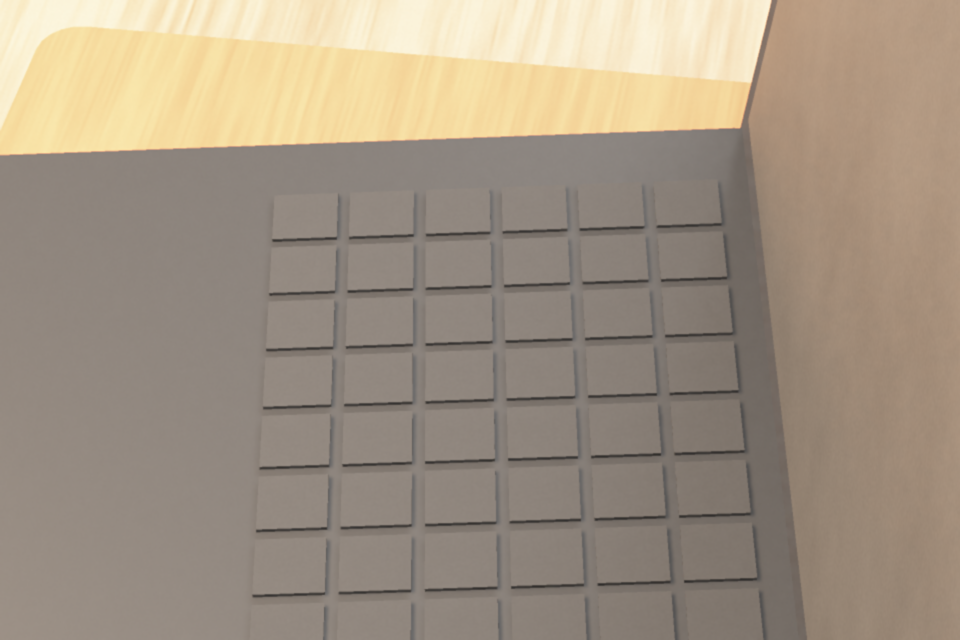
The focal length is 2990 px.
Operator: I need to know: is the point at (549,146) nearer the camera than the point at (842,289) is? True or false?
Robot: false
Operator: depth from camera for the point at (250,521)
Robot: around 26.5 inches
Operator: What's the camera depth reading for the point at (397,480)?
Robot: around 26.8 inches
Operator: So how far away from us is the point at (134,476) in this picture?
Robot: around 27.0 inches
